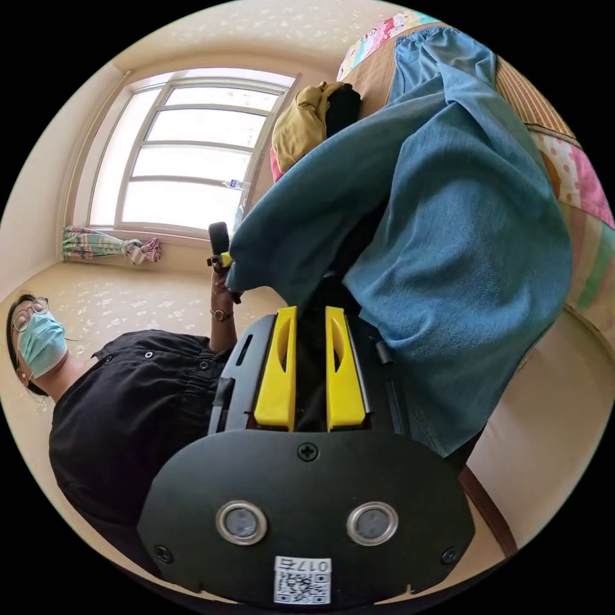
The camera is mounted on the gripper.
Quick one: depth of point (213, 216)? Seen from the camera, point (213, 216) lies at a depth of 4.6 ft.
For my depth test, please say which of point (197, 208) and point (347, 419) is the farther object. Measured from the camera, the farther of point (197, 208) and point (347, 419) is point (197, 208).
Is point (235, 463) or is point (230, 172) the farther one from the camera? Between point (235, 463) and point (230, 172), the one lying at greater depth is point (230, 172).
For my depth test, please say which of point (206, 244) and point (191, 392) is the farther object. Of point (206, 244) and point (191, 392), the one sitting further away is point (206, 244).
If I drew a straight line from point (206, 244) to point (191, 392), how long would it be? Measured in 3D, the distance from point (206, 244) to point (191, 392) is 5.1 ft.
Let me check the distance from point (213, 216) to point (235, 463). Taking depth into account, point (213, 216) and point (235, 463) are 6.1 ft apart.
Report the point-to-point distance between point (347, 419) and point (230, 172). The distance from point (347, 419) to point (230, 172) is 6.4 ft.
